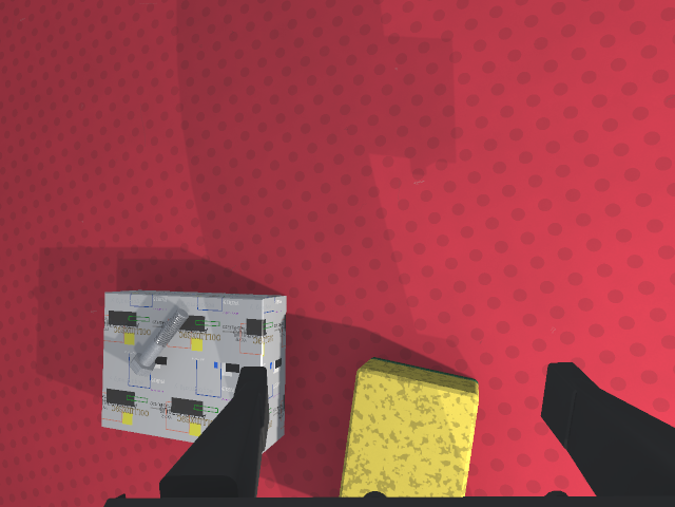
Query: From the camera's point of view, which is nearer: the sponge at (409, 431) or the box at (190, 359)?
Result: the sponge
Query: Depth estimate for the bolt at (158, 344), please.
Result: about 12.4 inches
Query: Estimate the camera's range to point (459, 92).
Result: about 12.5 inches
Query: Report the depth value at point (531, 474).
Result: about 11.7 inches
